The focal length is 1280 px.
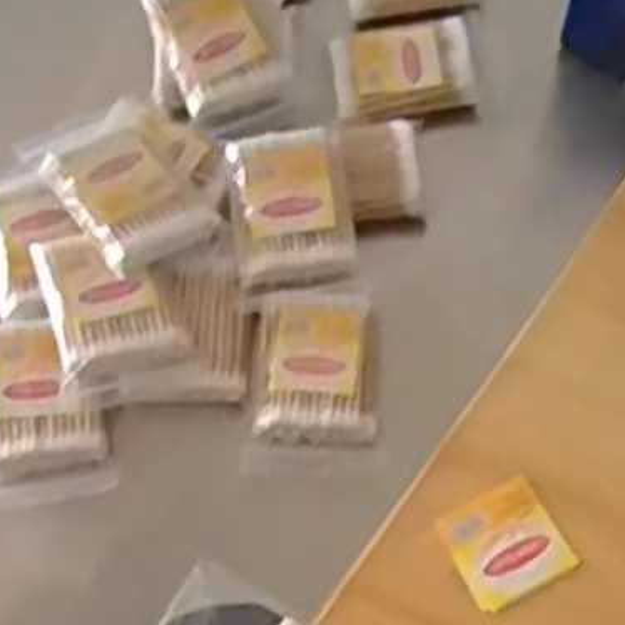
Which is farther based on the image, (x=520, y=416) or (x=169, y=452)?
(x=169, y=452)

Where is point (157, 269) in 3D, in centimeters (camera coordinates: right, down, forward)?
(-7.3, -1.9, 61.2)

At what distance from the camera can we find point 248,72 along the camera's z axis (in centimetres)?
66.7

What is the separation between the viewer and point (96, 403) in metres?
0.586

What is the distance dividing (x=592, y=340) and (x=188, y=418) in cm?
18.6

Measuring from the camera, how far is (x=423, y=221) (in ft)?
2.137

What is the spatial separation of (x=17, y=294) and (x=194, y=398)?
103 millimetres

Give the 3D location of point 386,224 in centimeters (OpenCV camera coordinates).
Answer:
(3.7, -4.3, 63.9)

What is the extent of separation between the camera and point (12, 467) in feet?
1.896

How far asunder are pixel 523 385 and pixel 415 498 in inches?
2.76

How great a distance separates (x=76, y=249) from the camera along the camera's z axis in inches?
24.22

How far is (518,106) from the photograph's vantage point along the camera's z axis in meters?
0.707

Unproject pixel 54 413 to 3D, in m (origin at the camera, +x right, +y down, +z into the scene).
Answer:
(-0.117, 0.046, 0.583)

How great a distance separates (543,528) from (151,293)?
0.705 ft

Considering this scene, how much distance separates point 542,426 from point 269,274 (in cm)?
15.8

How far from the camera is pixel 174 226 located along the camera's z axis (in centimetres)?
60.8

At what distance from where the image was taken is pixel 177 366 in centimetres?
59.2

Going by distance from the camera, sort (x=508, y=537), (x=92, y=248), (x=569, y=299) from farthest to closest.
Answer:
(x=92, y=248) → (x=569, y=299) → (x=508, y=537)

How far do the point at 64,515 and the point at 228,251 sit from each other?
5.97 inches

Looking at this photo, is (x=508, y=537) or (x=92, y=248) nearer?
(x=508, y=537)

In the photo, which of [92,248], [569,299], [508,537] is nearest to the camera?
[508,537]

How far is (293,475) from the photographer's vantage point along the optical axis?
578mm

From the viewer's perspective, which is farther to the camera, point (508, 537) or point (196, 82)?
point (196, 82)
